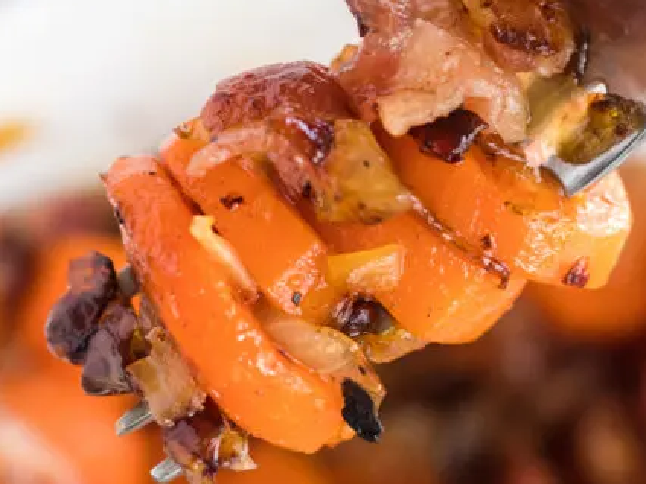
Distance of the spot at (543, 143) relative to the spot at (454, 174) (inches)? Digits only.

0.3

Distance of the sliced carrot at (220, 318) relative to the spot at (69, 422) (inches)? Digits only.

2.4

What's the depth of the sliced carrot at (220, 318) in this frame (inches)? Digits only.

8.5

